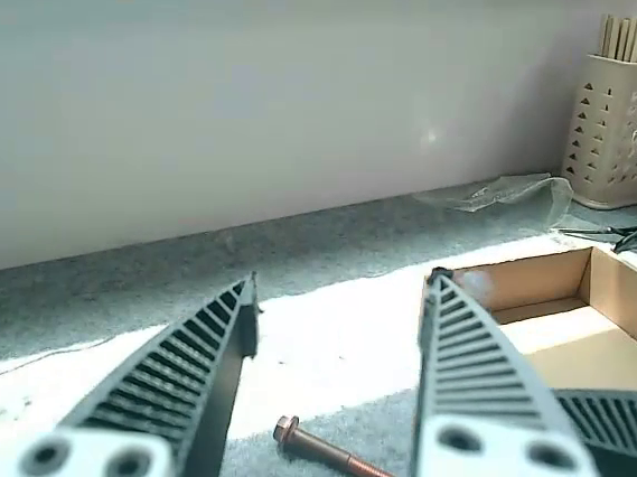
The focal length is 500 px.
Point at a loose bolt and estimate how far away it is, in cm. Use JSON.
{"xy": [325, 451], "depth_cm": 28.7}
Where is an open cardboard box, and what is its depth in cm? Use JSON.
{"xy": [520, 280], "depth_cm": 39.3}
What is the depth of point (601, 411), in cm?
13.7
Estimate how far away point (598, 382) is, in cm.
33.8
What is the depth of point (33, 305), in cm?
42.8
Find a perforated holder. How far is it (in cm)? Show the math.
Location: (609, 130)
Endpoints: (602, 57), (602, 208)
Apparent size = 208 - 57 = 151 px
True size: about 16.8 cm
Distance = focal length * true size / apparent size = 500 * 16.8 / 151 = 55.6 cm
